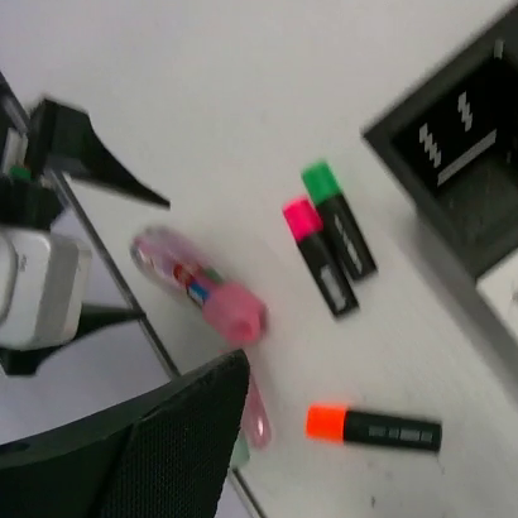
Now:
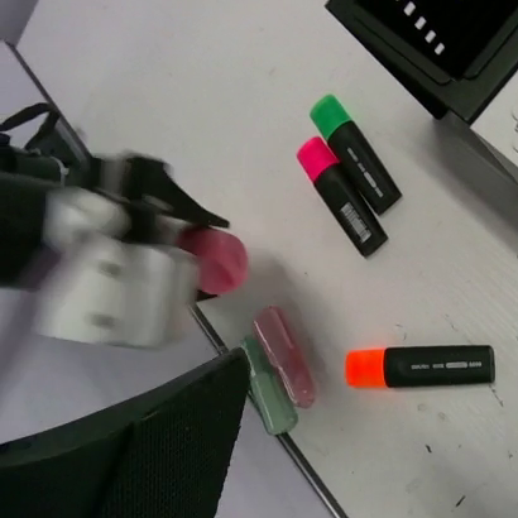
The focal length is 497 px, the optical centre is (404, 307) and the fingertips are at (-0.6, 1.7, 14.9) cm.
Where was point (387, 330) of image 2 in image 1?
[348, 390]
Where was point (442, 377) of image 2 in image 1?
[395, 440]
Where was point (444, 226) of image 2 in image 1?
[412, 307]
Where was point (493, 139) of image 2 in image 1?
[493, 298]
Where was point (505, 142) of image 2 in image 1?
[503, 305]
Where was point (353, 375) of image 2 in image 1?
[312, 426]
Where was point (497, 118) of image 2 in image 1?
[499, 283]
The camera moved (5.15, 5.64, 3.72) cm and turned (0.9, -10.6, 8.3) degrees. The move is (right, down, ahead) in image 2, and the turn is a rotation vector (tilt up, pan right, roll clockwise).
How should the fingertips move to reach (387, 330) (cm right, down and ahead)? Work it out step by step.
Match in image 1: (348, 390)
Lens distortion: small
Corrected for the turn = (348, 390) rotated by (-0.9, 10.6, -8.3) degrees = (453, 398)
Shift in y = 398 - 330 = 68 px
Pixels from centre = 398 - 307 = 91 px
Depth = (focal length * move down - pixels from centre * move ahead) / shift = (497 * 5.64 - 91 * 3.72) / 68 = (2803.08 - 338.52) / 68 = 2464.56 / 68 = 36.2 cm
Right of the camera = (x - centre x) * depth / focal length = (387 - 404) * 36.2 / 497 = -1.2 cm
Down from the camera = (y - centre y) * depth / focal length = (330 - 307) * 36.2 / 497 = 1.7 cm
From the fingertips = (right, down, depth) - fingertips = (-1.2, 1.7, 36.2) - (-0.6, 1.7, 14.9) = (-0.6, 0.0, 21.3) cm
Would the fingertips close on that exact spot? no
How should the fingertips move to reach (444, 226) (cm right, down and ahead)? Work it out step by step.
Match in image 1: (412, 307)
Lens distortion: small
Corrected for the turn = (412, 307) rotated by (-0.9, 10.6, -8.3) degrees = (505, 307)
Shift in y = 307 - 226 = 81 px
Pixels from centre = 307 - 307 = 0 px
Depth = (focal length * move down - pixels from centre * move ahead) / shift = (497 * 5.64 - 0 * 3.72) / 81 = (2803.08 - 0) / 81 = 2803.08 / 81 = 34.6 cm
Right of the camera = (x - centre x) * depth / focal length = (444 - 404) * 34.6 / 497 = 2.8 cm
Down from the camera = (y - centre y) * depth / focal length = (226 - 307) * 34.6 / 497 = -5.6 cm
From the fingertips = (right, down, depth) - fingertips = (2.8, -5.6, 34.6) - (-0.6, 1.7, 14.9) = (3.4, -7.3, 19.7) cm
Would the fingertips close on that exact spot? no
